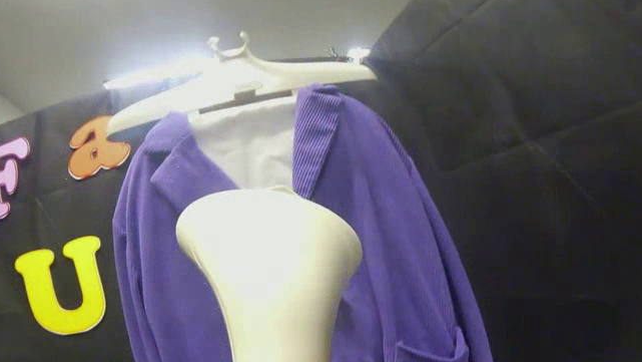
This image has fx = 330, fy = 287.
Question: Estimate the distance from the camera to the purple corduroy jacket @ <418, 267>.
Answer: 33.9 centimeters.

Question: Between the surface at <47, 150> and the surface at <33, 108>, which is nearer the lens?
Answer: The surface at <47, 150>.

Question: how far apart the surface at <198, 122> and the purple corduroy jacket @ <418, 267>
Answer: 31.9 centimeters.

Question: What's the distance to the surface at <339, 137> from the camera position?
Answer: 38.3 centimeters.

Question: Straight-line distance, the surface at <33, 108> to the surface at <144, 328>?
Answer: 330.5 centimeters.

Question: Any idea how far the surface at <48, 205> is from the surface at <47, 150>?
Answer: 23.0 centimeters.

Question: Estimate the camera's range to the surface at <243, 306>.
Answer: 11.5 centimeters.

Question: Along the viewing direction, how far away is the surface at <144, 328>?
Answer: 26.9 centimeters.

